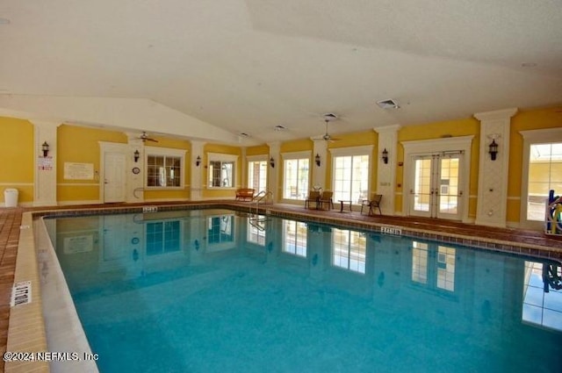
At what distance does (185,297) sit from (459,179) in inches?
291

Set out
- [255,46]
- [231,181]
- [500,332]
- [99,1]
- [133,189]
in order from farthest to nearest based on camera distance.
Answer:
[231,181]
[133,189]
[255,46]
[99,1]
[500,332]

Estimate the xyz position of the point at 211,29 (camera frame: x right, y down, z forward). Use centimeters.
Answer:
(-119, -267, 487)

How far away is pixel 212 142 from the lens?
12398 mm

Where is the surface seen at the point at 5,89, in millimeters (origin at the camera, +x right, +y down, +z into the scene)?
(-6593, -2313, 6859)

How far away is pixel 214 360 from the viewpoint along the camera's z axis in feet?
6.92

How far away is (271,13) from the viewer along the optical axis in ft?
14.3

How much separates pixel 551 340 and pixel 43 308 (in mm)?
4367

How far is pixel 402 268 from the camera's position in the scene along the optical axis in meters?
4.25

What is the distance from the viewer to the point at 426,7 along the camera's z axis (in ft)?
11.9

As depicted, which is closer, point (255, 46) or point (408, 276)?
point (408, 276)

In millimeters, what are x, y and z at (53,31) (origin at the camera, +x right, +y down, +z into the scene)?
(-3381, -2306, 4250)

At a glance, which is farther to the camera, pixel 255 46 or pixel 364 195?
pixel 364 195

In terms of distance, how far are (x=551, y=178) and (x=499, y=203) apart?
108 cm

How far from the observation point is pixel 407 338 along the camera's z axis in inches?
96.7

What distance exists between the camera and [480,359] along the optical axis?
218 centimetres

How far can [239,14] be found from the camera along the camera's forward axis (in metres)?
4.50

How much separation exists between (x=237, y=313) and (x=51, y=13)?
4.49m

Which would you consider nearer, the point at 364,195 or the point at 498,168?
the point at 498,168

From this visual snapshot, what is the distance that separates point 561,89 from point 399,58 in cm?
333

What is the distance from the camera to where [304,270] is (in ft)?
13.6

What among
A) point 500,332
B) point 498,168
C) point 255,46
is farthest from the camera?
point 498,168

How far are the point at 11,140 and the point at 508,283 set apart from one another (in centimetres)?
1199
